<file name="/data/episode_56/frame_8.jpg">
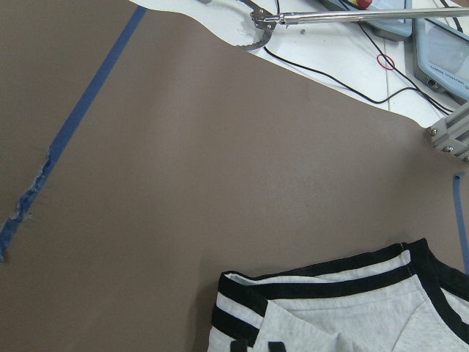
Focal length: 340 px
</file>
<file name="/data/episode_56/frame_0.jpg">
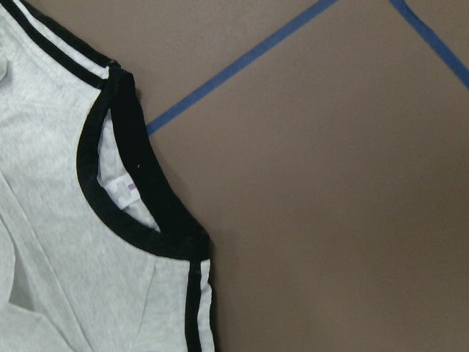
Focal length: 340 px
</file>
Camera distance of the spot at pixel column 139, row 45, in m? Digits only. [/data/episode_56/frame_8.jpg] 0.337
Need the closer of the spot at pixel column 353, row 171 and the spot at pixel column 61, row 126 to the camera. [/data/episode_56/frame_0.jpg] spot at pixel column 353, row 171
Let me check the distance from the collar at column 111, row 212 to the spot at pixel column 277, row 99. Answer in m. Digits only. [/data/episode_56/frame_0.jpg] 0.173
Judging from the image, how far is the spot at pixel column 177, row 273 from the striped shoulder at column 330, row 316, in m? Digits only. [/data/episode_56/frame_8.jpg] 0.125
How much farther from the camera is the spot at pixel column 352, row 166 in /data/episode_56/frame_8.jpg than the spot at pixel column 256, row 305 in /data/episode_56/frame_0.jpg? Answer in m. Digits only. 0.093
